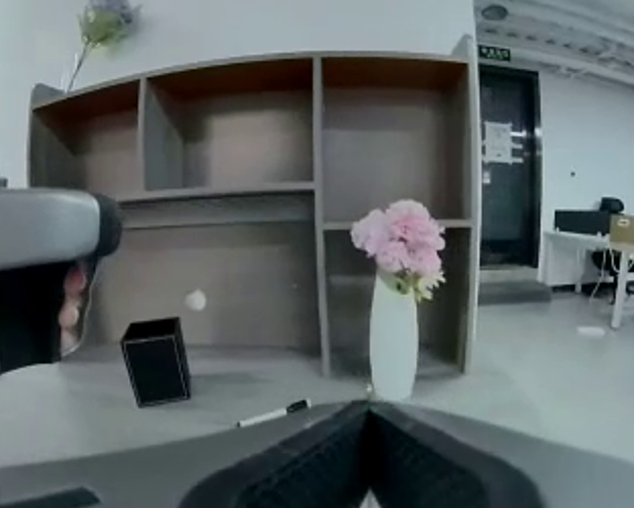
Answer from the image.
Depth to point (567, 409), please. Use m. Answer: 1.188 m.
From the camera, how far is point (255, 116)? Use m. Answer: 0.602 m.
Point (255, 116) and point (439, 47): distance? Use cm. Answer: 41.9 cm.
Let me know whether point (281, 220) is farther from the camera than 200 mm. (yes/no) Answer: Yes.
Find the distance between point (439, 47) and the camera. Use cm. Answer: 55.2 cm.
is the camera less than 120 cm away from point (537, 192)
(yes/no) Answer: No.
